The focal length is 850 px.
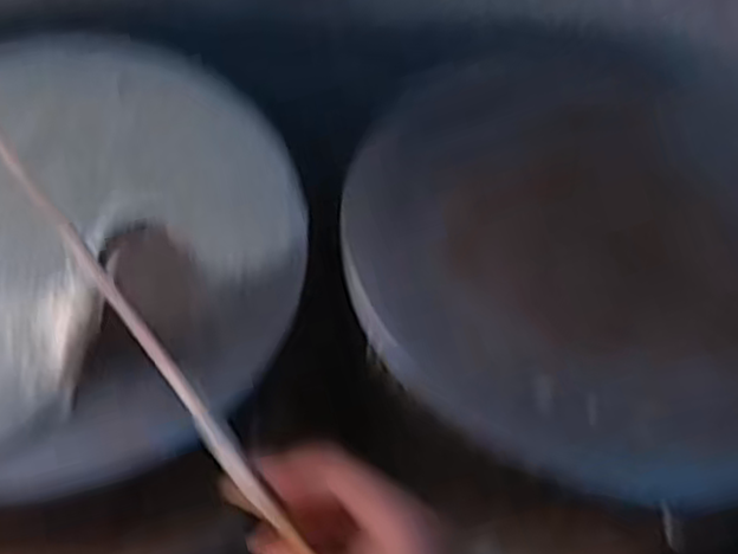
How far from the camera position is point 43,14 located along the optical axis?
0.757m

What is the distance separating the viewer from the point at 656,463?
0.588 m

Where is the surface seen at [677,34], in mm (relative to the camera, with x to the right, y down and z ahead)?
(292, -237, 866)

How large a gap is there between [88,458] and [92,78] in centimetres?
31.9

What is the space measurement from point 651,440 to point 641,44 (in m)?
0.443

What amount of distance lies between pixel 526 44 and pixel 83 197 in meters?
0.502

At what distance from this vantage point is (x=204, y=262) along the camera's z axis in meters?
0.586

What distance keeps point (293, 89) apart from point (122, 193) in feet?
1.083

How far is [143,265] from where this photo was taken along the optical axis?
1.865 ft

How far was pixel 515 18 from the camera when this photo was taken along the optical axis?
2.843ft

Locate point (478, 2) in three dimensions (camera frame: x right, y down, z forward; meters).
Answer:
(0.105, -0.273, 0.855)

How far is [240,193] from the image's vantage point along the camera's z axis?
2.038ft

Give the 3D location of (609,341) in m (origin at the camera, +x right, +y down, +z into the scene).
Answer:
(0.156, 0.041, 0.605)

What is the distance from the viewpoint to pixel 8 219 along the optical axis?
56.1 cm

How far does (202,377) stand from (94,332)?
0.244 ft

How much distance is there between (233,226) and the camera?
604 millimetres

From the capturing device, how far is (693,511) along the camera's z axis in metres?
0.589
